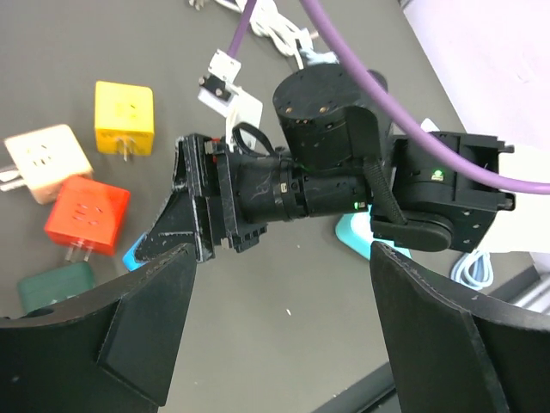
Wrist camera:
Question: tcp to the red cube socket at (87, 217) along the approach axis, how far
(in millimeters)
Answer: 115

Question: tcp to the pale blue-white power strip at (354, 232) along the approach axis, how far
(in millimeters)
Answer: 188

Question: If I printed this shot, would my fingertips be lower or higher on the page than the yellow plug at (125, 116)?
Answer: lower

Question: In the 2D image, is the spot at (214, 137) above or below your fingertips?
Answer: above

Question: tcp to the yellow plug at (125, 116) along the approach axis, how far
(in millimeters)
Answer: 229

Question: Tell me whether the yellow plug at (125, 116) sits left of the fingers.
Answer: yes

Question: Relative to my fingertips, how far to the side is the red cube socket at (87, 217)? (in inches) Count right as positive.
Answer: -7

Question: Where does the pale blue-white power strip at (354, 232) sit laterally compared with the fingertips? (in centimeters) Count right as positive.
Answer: 10

